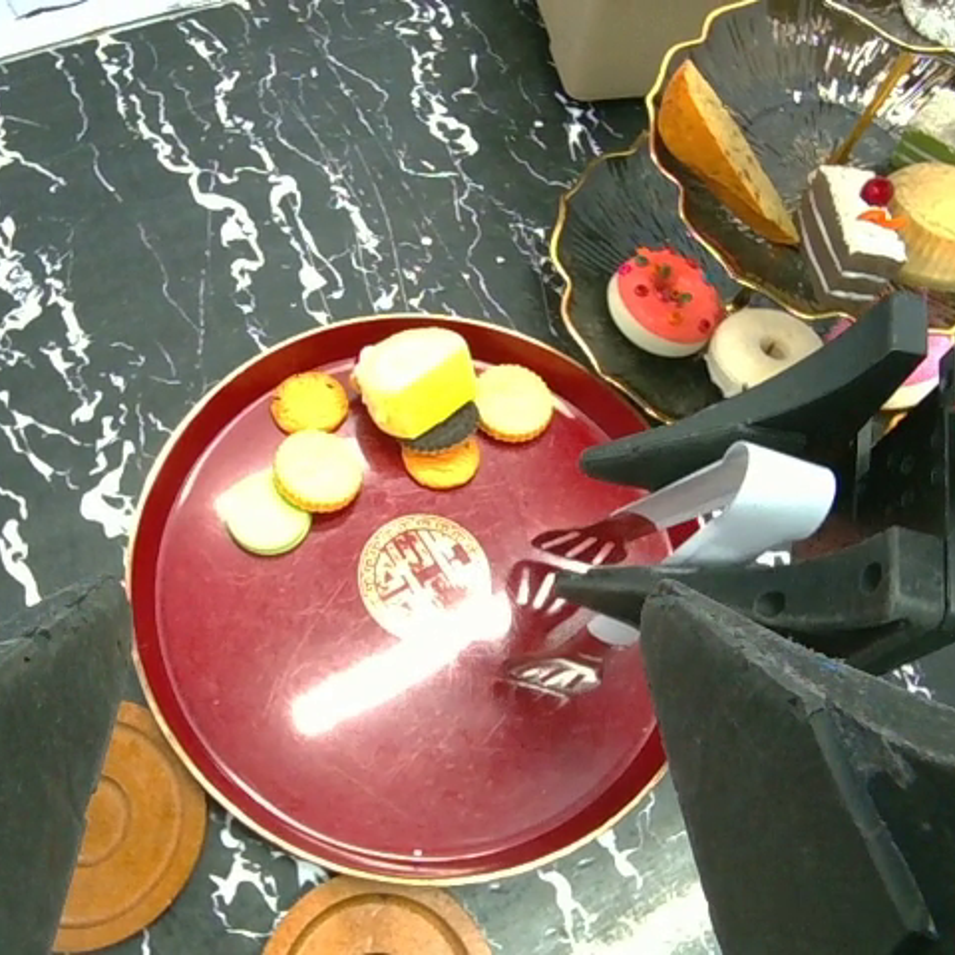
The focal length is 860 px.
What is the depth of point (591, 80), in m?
0.591
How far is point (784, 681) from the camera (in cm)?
9.6
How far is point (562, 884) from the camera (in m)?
0.406
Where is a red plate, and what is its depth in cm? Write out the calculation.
Position in the image: (420, 774)
Edges: (375, 317), (409, 881)
Size in pixels = √((409 - 375)² + (881 - 317)²) = 565 px
Real size ≈ 29.7 cm
Distance from the camera = focal length × real size / size in pixels = 860 × 29.7 / 565 = 45.2 cm
